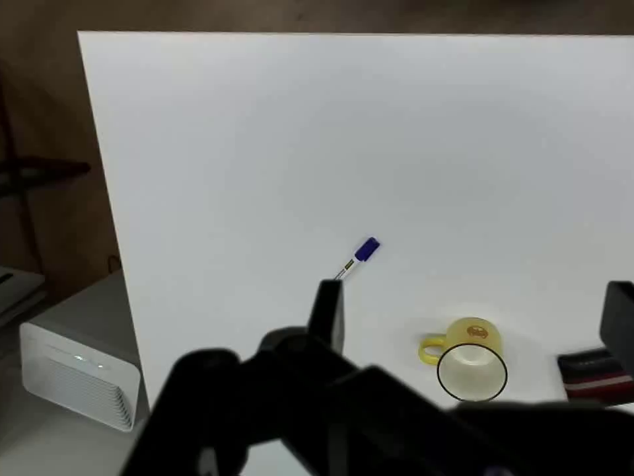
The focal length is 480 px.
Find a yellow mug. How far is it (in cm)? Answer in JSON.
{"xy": [472, 374], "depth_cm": 70.8}
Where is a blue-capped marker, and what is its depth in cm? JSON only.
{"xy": [370, 246], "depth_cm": 71.9}
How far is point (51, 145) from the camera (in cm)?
165.4
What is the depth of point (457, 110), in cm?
63.3
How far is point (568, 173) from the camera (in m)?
0.633
